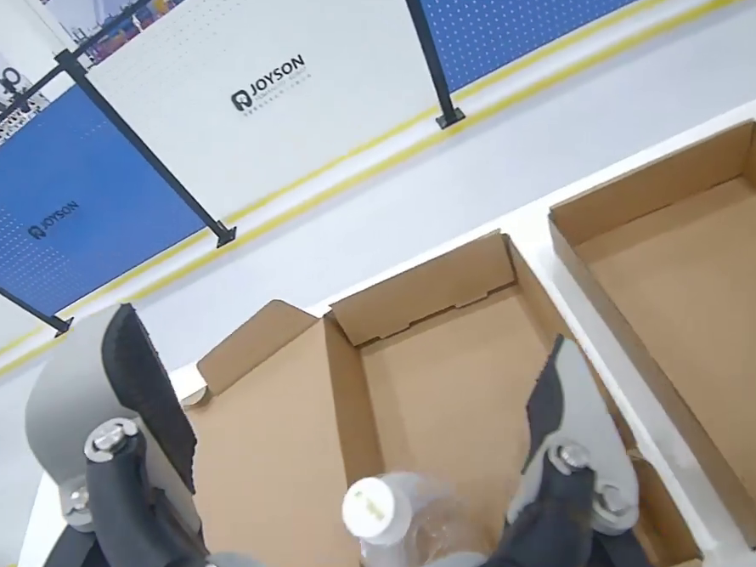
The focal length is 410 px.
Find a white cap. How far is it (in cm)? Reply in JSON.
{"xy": [375, 513], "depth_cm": 20.1}
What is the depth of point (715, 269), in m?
0.368
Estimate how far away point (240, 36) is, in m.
1.805
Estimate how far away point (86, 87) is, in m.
1.857
